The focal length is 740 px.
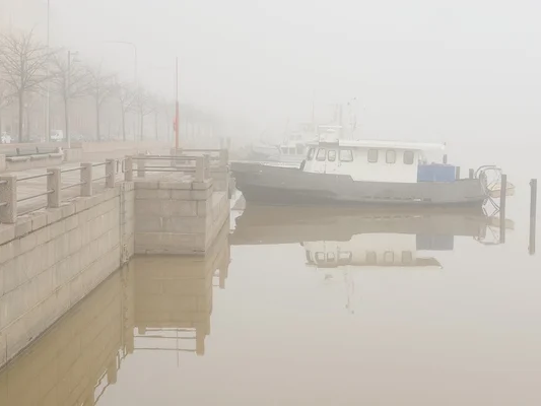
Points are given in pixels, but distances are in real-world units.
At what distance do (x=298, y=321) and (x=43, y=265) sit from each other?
5547 mm

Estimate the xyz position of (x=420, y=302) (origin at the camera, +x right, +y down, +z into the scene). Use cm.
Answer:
(358, 238, 1757)

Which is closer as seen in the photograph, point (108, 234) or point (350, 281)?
point (108, 234)

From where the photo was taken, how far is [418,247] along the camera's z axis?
2707cm

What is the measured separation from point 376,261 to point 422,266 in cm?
167

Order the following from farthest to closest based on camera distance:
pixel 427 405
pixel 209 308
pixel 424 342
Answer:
pixel 209 308 → pixel 424 342 → pixel 427 405

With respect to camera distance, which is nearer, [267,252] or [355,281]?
[355,281]

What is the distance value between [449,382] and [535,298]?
24.7 feet

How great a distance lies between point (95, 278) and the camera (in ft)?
52.9

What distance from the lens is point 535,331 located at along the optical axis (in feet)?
49.7

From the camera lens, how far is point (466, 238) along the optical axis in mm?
29892

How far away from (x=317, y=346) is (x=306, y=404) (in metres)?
3.02

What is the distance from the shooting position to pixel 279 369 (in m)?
12.1

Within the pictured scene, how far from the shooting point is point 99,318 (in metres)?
14.7

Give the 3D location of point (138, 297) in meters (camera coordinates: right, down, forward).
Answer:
(-3.03, 2.18, 16.84)

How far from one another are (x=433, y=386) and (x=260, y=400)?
2.78 metres

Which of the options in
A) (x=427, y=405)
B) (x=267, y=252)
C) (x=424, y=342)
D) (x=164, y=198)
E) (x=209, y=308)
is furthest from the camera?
(x=267, y=252)

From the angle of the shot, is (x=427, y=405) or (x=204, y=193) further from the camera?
(x=204, y=193)

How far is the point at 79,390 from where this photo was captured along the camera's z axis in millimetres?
11170

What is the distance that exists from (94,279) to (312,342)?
5.20 metres

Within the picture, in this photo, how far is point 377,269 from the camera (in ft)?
73.3

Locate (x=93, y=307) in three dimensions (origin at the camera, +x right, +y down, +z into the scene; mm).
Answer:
(-3630, 2139, 15083)

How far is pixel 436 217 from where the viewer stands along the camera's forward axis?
36.1 meters
